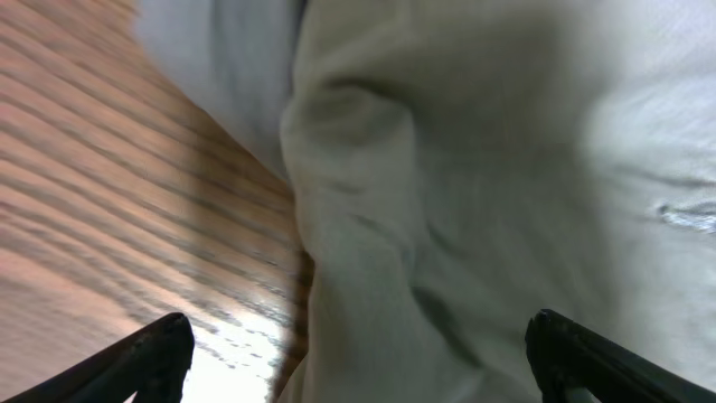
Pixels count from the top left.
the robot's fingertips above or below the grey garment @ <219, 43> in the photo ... below
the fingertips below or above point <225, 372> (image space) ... above
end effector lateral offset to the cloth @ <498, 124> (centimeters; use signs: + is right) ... 6.2
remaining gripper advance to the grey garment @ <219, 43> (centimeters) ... 7.9
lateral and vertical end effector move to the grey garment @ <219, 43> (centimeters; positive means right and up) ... [-5.3, 6.6]
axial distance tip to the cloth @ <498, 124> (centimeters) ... 8.9
